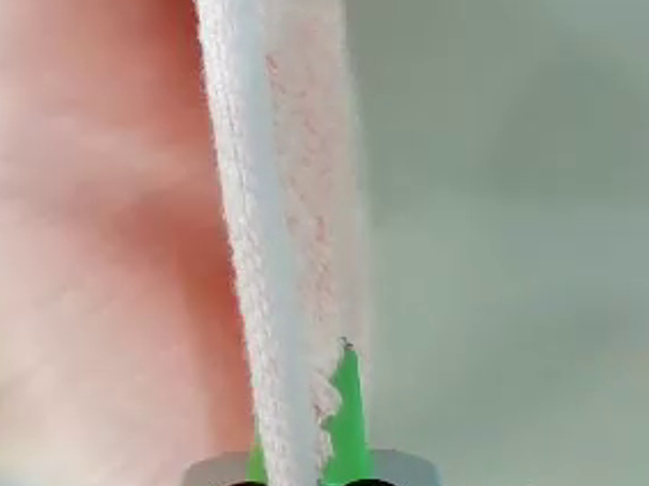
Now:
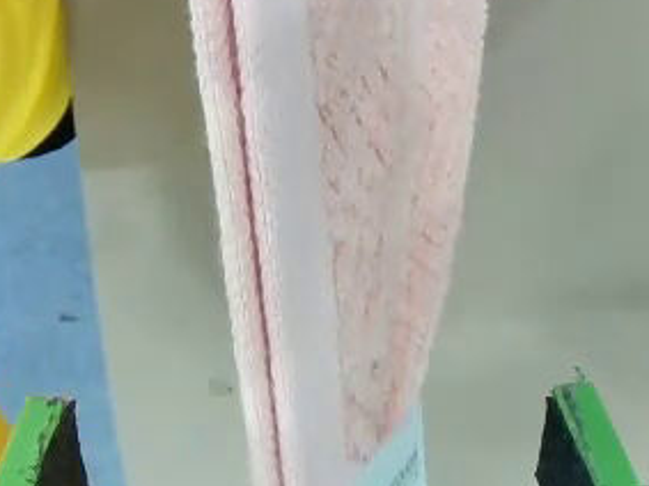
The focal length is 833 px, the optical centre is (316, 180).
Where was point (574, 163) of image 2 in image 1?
[488, 175]
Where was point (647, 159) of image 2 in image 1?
[565, 168]
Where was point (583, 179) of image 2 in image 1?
[498, 191]
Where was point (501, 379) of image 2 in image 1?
[419, 403]
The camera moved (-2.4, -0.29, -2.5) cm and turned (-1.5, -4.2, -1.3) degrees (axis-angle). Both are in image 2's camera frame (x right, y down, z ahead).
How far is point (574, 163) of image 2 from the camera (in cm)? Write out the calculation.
Match in image 1: (488, 175)
Lens distortion: too large to triangulate
Depth: about 51.0 cm
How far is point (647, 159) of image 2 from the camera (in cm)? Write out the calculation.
Match in image 1: (565, 168)
Lens distortion: too large to triangulate
Depth: about 49.5 cm
